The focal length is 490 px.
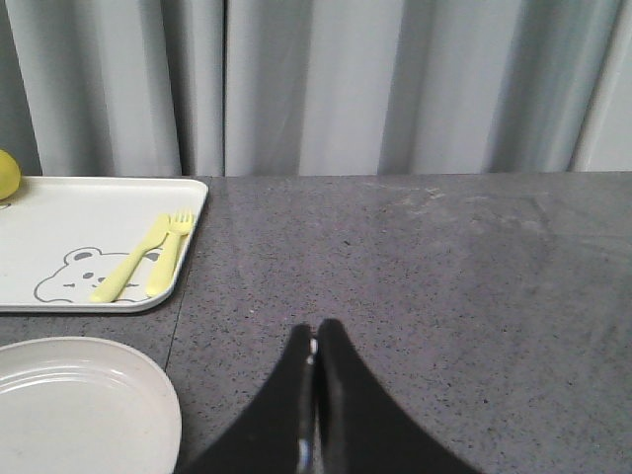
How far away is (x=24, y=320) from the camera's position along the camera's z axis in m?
0.42

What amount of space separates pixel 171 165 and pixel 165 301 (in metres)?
0.30

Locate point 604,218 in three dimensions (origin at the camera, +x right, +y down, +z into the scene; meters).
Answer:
(0.372, -0.009, 0.626)

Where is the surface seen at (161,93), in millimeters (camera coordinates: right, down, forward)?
(-201, -175, 648)

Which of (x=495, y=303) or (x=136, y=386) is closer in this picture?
(x=136, y=386)

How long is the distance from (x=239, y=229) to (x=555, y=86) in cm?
50.0

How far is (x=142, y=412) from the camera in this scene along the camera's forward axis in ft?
1.11

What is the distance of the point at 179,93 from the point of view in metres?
0.67

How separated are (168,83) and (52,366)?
412 millimetres

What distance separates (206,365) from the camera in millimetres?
385

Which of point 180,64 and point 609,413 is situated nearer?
point 609,413

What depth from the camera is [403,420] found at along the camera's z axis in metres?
0.07

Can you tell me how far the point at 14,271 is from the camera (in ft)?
1.57

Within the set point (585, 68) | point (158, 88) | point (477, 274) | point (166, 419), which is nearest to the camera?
point (166, 419)

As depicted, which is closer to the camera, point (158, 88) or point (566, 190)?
point (158, 88)

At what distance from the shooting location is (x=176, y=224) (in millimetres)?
556

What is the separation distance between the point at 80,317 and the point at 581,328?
0.44 metres

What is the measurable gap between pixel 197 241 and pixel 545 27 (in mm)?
546

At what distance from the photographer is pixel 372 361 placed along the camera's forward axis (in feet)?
1.29

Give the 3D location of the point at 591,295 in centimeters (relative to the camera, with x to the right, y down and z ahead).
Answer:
(27.4, 6.9, 48.3)

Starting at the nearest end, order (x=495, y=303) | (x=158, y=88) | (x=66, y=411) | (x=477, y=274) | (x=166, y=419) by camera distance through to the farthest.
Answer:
(x=166, y=419)
(x=66, y=411)
(x=495, y=303)
(x=477, y=274)
(x=158, y=88)

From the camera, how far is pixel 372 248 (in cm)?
54.7
